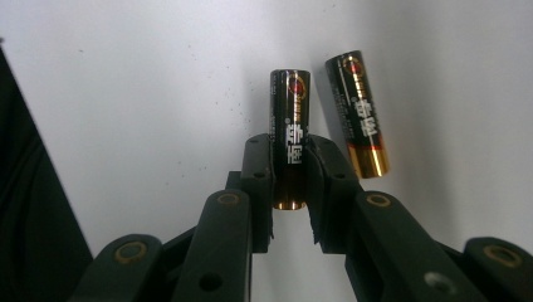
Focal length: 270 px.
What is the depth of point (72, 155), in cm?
11.6
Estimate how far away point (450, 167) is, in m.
0.12
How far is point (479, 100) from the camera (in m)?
0.12
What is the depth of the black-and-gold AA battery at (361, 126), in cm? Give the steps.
Real span ≈ 4.8 cm
Endpoints: (342, 54), (375, 177)
Apparent span = √((375 − 342)² + (177 − 54)²) = 127 px
Depth = focal length × real span / apparent span = 270 × 4.8 / 127 = 10.2 cm
